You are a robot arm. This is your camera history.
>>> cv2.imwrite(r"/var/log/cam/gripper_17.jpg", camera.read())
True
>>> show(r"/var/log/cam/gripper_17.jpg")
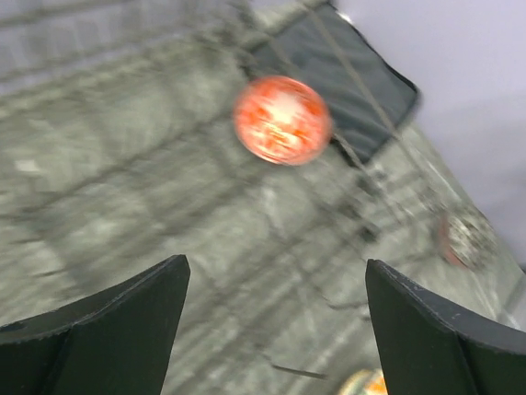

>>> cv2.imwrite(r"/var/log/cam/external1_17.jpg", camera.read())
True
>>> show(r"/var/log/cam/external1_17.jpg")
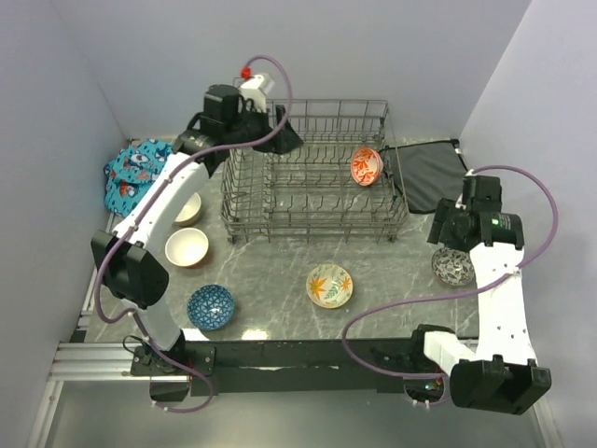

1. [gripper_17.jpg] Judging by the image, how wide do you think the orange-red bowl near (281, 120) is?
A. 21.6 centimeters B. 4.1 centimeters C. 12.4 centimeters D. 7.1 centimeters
C.
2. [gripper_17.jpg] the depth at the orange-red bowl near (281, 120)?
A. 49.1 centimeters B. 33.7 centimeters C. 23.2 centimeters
A.
